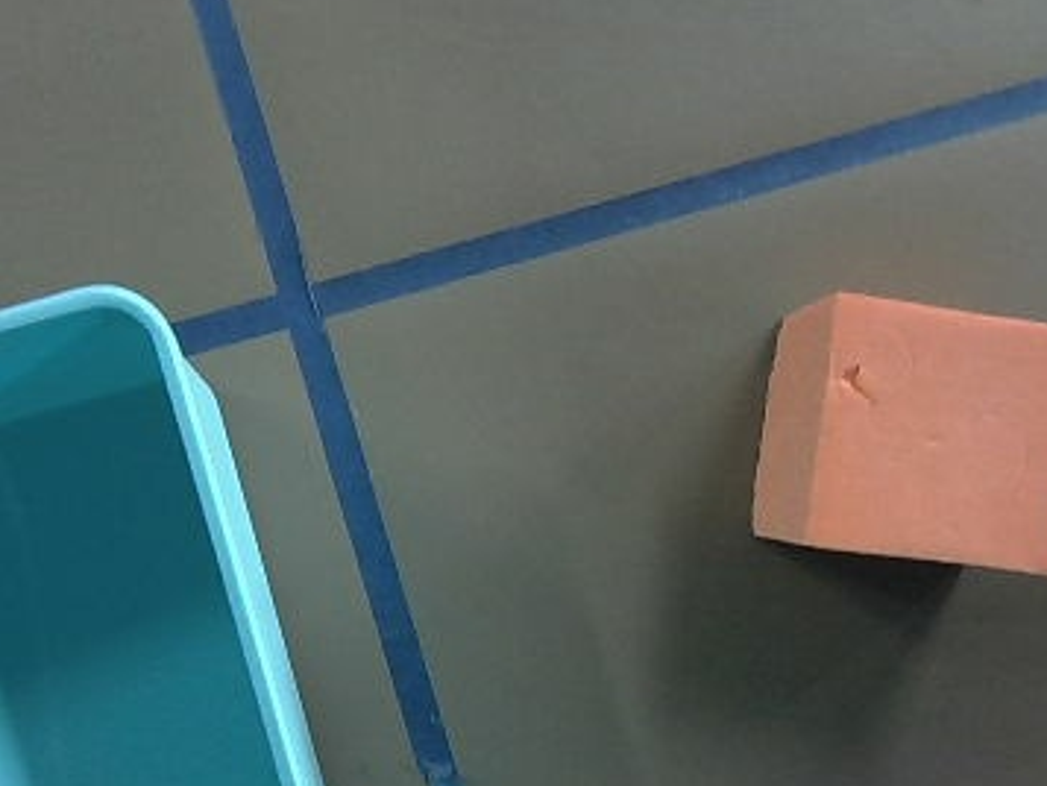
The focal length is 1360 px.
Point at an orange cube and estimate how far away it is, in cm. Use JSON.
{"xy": [919, 429], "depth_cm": 32.4}
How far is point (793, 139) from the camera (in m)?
0.380
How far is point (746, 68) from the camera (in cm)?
38.0
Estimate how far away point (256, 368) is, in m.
0.370
